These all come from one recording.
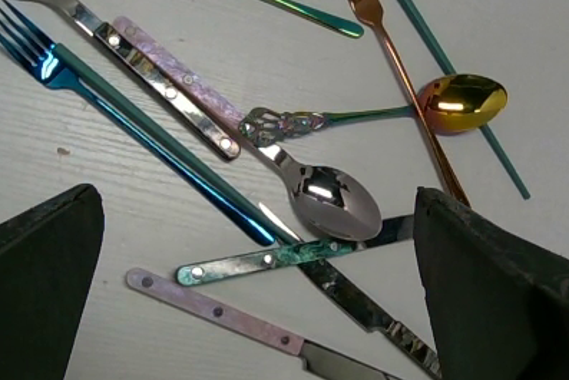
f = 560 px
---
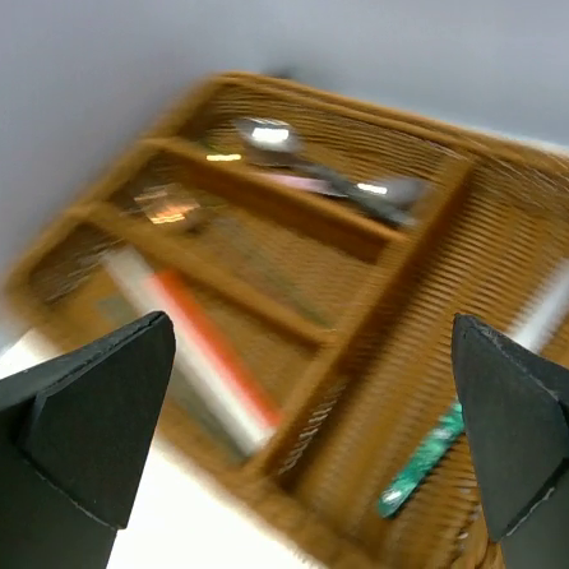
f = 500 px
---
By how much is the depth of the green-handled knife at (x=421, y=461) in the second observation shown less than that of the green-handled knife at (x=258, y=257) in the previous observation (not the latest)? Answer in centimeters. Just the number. 5.2
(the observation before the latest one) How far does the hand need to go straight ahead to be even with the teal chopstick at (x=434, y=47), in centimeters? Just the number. 23.9
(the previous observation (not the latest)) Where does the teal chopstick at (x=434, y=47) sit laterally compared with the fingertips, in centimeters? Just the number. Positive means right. +12.4
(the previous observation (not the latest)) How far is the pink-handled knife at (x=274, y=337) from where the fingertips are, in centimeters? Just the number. 22.3
